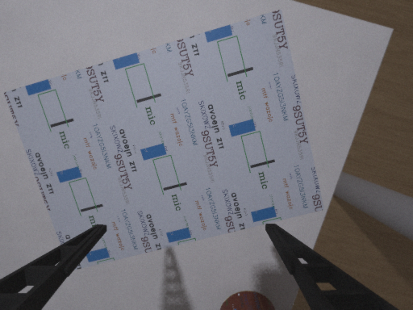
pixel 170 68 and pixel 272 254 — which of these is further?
pixel 272 254

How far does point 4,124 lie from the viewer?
9.75 inches

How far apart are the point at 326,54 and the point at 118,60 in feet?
0.683

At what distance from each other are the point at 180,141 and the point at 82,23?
0.506ft

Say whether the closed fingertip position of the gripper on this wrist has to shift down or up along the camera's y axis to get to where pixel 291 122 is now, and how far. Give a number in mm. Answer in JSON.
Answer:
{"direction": "up", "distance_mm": 79}

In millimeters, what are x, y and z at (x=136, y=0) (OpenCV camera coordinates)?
(-69, -152, 227)

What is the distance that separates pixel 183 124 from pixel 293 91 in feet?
0.384

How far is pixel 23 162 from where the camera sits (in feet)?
0.829

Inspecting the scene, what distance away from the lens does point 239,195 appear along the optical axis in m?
0.251

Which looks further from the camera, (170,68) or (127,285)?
(127,285)

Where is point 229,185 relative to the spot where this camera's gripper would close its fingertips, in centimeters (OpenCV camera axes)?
(3.7, -1.1, 10.5)

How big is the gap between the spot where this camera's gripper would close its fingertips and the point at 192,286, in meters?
0.164

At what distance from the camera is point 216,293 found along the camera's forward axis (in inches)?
10.54

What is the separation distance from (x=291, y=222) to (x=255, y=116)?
12.2cm

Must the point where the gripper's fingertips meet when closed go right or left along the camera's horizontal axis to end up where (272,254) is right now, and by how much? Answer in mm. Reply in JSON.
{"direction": "right", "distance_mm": 86}

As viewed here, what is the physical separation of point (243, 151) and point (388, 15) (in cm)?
94.7

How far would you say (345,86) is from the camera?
0.233 metres

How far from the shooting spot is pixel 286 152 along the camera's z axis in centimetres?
24.3

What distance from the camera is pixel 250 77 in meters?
0.234

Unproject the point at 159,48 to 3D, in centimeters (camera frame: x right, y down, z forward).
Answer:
(-4.8, -10.8, 23.2)

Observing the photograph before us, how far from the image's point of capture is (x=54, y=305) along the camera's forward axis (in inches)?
10.86

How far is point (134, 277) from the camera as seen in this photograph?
268 mm

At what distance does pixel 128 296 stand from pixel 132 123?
7.98 inches

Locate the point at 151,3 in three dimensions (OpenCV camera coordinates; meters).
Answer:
(-0.054, -0.149, 0.227)

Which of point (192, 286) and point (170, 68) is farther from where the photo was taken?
point (192, 286)
